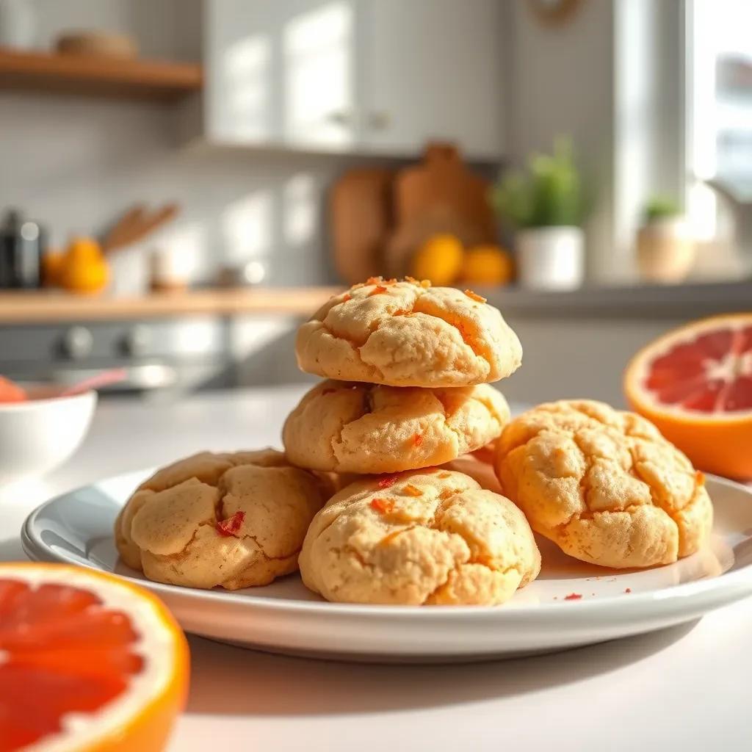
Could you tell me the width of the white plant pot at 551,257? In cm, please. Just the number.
9.4
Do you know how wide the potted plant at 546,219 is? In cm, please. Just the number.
10.5
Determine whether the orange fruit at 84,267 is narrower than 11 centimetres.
Yes.
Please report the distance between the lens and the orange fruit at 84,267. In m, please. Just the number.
1.877
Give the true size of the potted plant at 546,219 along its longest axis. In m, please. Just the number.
0.187
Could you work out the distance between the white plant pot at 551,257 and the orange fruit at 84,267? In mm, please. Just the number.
638
